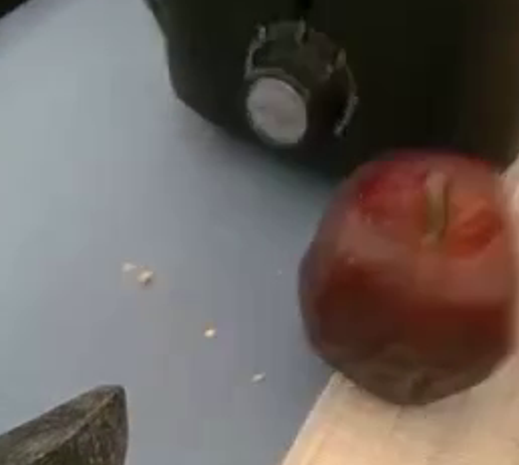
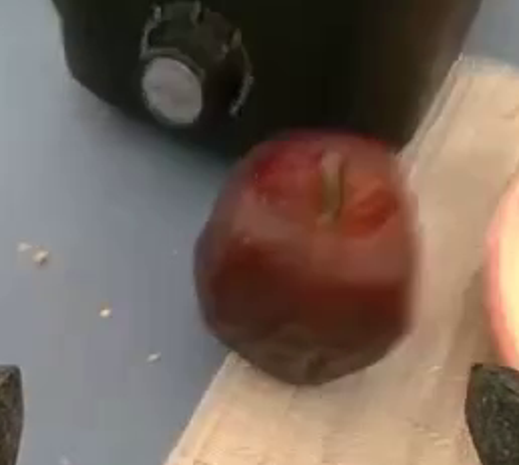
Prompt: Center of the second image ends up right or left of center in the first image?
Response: right

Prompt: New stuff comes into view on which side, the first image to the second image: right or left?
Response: right

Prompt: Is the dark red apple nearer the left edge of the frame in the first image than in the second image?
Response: no

